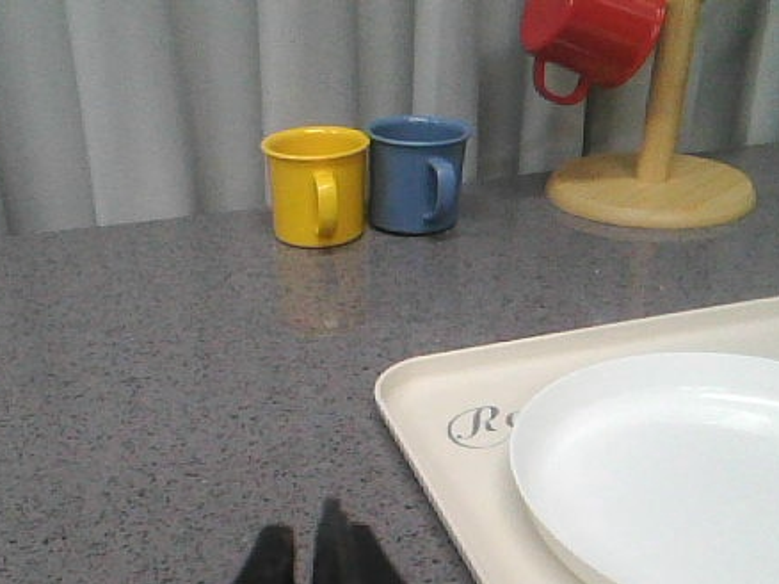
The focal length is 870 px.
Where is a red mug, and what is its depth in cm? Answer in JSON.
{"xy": [600, 40], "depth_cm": 57.4}
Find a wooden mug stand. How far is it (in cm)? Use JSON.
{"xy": [657, 187], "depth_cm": 65.9}
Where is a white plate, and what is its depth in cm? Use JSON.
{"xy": [706, 488], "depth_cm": 36.2}
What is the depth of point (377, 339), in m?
0.498
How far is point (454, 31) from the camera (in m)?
0.660
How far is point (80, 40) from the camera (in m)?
0.605
